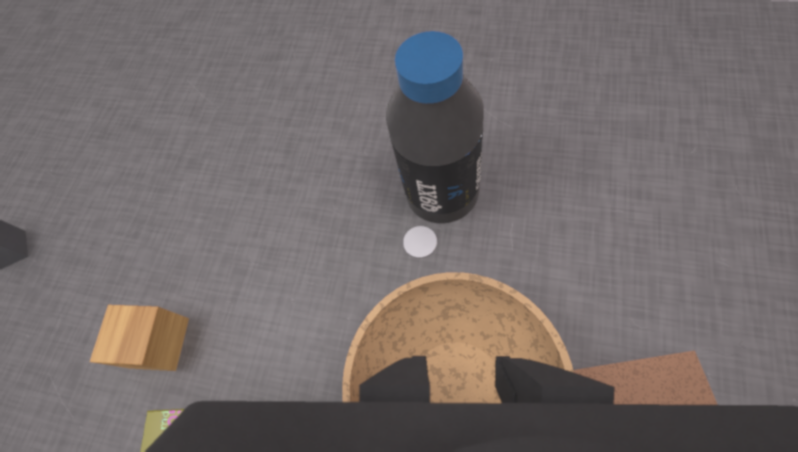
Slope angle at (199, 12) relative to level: 0 degrees
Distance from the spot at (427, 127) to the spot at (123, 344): 21.3 centimeters
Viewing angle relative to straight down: 25 degrees
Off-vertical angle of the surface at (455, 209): 1 degree
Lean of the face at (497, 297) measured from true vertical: 17 degrees
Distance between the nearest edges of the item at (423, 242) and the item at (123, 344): 15.0 centimeters
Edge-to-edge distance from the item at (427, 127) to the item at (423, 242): 0.5 centimeters
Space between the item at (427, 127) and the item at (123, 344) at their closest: 16.4 centimeters
